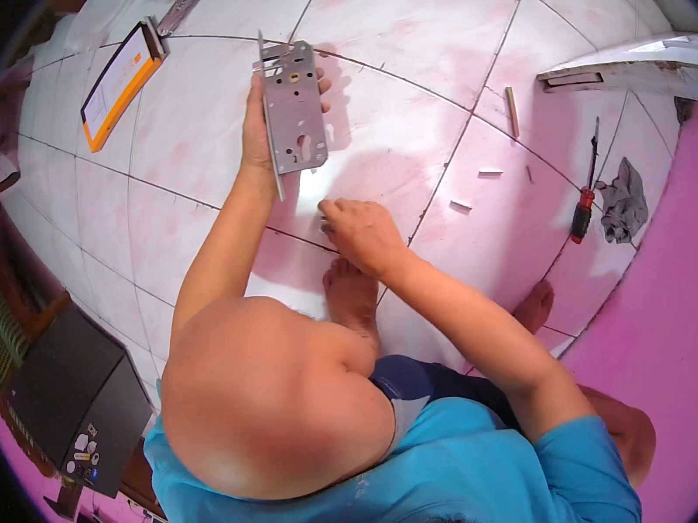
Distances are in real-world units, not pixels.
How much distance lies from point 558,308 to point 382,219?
0.474 meters

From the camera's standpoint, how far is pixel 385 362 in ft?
1.257

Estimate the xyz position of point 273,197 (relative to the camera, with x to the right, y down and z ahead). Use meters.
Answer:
(-0.100, -0.084, 0.339)

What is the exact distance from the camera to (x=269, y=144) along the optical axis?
0.293m

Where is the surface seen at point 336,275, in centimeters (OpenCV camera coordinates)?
(-2.2, 2.4, 46.3)

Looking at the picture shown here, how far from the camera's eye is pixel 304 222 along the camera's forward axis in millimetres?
442

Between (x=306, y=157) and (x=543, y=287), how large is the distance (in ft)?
1.672

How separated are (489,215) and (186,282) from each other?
463mm

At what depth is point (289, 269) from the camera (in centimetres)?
48.8

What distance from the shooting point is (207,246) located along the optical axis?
29.5 cm

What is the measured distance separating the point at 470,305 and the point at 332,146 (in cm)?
29.2

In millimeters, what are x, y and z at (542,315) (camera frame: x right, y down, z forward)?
(416, 119, 462)

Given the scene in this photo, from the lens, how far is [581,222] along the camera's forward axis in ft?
1.174

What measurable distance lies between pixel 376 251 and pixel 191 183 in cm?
35.9

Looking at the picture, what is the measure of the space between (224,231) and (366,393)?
23.8 centimetres

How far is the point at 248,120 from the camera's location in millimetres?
275

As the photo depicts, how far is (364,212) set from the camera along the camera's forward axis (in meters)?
0.357

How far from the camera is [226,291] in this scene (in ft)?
0.985
